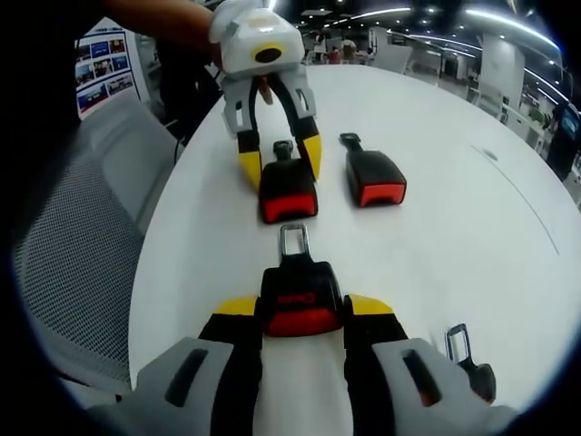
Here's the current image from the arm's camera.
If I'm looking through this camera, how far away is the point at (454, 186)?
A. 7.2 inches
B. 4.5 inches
A.
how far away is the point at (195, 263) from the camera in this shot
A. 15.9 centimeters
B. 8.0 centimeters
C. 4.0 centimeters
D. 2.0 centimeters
A.
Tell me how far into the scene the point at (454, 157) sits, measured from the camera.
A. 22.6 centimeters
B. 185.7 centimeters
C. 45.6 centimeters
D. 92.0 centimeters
A.
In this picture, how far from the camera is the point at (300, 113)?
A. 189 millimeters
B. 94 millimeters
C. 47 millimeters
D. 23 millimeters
A.
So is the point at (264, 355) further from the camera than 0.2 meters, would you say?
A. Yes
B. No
B.
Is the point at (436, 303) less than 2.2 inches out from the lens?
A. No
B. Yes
A.
